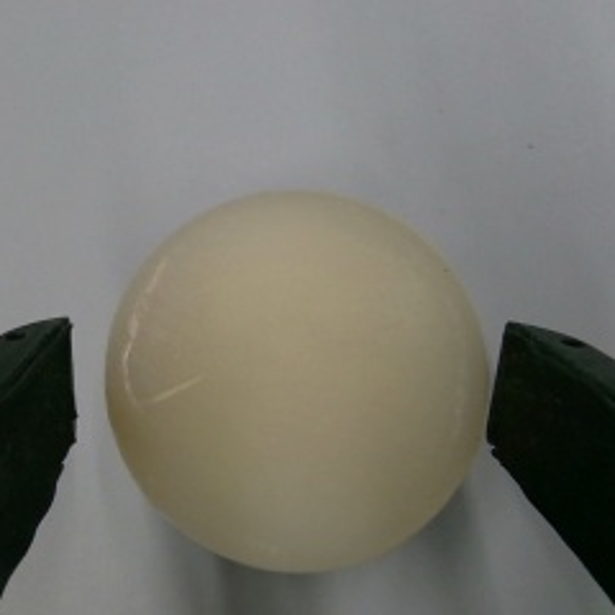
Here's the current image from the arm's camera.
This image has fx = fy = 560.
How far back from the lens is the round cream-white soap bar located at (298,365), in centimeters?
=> 8.6
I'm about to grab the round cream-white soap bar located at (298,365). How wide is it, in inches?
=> 2.4
